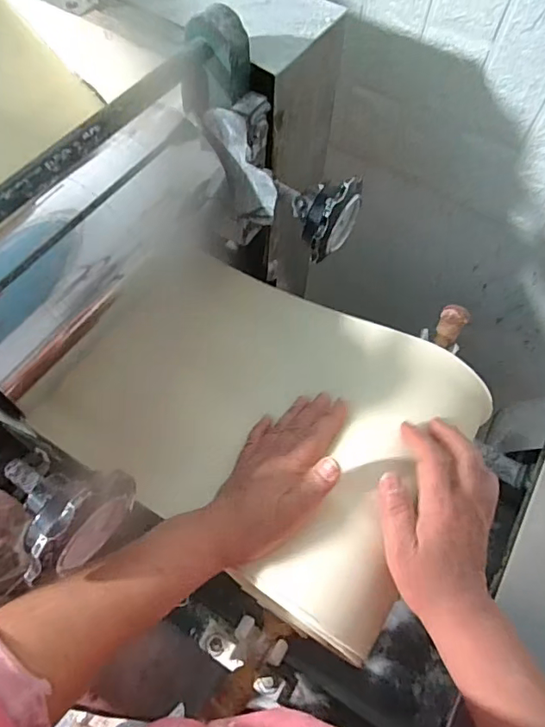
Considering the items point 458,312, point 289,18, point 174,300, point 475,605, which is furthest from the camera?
point 458,312

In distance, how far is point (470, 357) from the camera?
3.006ft

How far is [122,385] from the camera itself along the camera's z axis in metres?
0.48

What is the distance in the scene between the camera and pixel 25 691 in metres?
0.27

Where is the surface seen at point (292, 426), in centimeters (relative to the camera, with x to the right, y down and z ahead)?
(1.8, 5.6, 44.6)

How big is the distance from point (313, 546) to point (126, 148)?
0.34 m

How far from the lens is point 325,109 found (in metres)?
0.50

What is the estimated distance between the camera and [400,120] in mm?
673

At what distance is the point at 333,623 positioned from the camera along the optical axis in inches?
14.50

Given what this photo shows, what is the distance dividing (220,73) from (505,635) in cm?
45.8

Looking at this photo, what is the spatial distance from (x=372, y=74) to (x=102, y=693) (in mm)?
777

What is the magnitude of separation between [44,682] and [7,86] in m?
0.43

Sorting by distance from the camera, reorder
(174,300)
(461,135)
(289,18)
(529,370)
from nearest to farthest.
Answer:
(289,18), (174,300), (461,135), (529,370)

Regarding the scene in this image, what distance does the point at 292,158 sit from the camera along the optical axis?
49.6cm

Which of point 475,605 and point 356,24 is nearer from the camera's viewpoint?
point 475,605

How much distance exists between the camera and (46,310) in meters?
0.37

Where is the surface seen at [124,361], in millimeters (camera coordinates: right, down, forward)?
(-142, -2, 481)

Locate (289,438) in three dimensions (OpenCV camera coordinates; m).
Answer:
(0.015, 0.065, 0.433)

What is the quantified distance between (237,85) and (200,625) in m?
0.52

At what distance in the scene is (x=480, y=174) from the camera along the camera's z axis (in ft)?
2.18

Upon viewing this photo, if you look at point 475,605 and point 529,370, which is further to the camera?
point 529,370

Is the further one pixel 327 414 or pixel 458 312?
pixel 458 312

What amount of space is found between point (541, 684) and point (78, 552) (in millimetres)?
318
